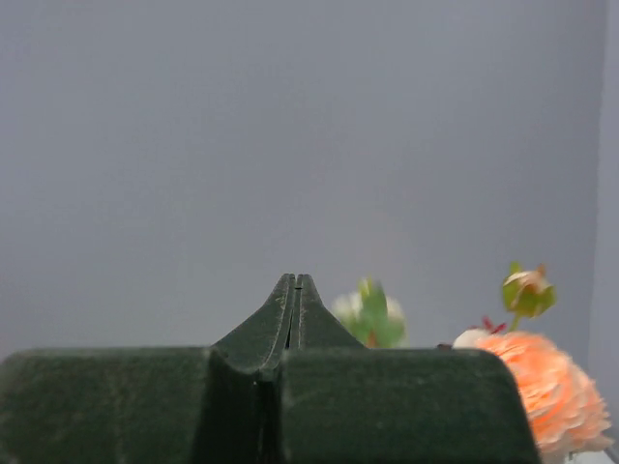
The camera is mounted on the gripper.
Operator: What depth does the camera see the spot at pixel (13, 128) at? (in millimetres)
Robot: 591 mm
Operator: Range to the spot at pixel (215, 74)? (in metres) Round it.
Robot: 0.57 m
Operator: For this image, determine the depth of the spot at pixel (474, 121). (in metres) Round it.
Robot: 0.58 m
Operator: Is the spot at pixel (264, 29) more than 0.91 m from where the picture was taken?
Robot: No
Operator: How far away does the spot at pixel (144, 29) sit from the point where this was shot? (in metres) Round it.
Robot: 0.56 m
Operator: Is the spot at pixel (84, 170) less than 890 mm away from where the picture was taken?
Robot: Yes
